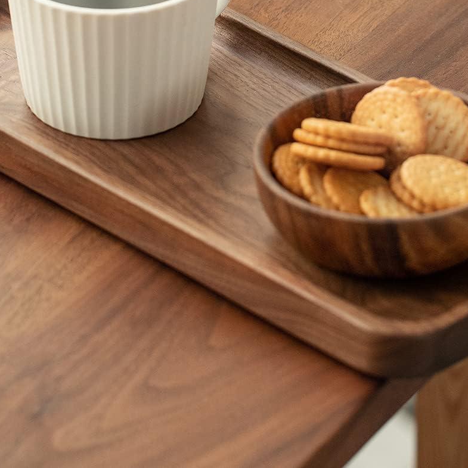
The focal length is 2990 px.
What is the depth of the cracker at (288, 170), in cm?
111.6
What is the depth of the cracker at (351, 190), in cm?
111.3
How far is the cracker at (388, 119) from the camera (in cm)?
113.2
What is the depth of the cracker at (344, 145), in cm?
111.2
